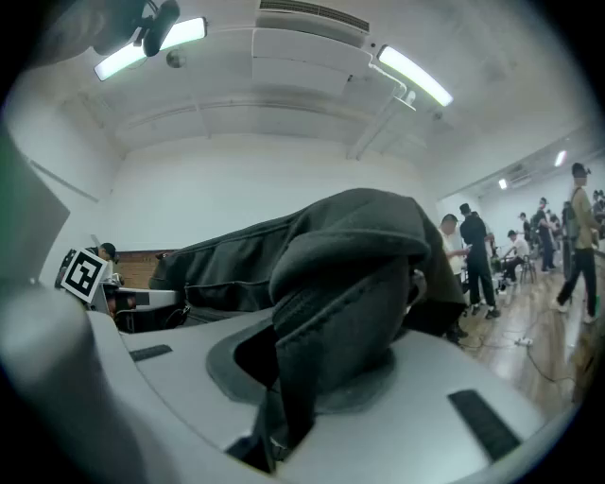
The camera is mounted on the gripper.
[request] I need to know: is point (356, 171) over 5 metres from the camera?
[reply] no
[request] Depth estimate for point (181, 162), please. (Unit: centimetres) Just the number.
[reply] 139.7
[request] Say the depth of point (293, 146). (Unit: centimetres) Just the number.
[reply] 178.7
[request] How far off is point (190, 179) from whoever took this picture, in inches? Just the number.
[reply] 55.5
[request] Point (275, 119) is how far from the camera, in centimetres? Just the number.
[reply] 151.9
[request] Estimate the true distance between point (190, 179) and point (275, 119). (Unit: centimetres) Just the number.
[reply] 132.3
